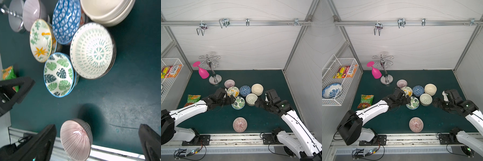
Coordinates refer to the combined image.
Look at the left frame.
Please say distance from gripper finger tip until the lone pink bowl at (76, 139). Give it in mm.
243 mm.

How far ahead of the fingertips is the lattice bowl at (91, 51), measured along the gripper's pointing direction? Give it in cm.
19.9 cm.

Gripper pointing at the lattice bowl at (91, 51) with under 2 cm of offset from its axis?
No.

